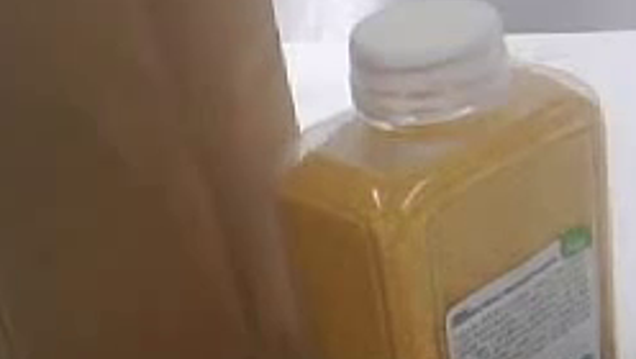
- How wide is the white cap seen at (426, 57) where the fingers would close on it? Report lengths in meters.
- 0.040m
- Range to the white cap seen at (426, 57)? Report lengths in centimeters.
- Somewhere near 32.0cm.
